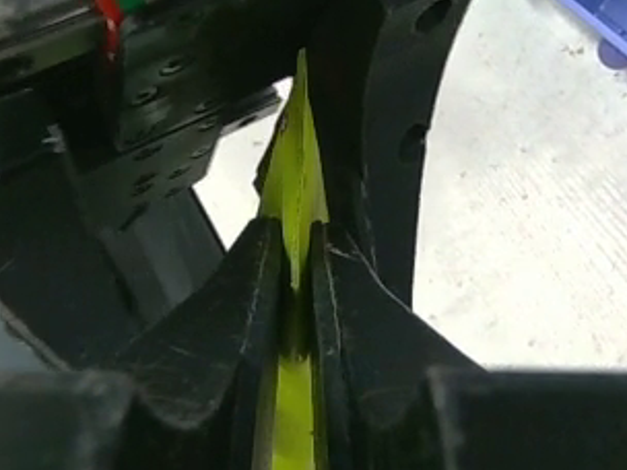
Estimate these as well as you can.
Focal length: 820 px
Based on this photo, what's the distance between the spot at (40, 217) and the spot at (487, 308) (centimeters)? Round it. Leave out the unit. 37
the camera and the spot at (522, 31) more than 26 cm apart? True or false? True.
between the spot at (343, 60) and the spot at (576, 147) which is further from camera spot at (576, 147)
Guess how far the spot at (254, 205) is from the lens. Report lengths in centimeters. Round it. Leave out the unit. 56
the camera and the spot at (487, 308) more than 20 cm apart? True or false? True.
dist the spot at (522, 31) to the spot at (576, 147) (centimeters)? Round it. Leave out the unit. 7
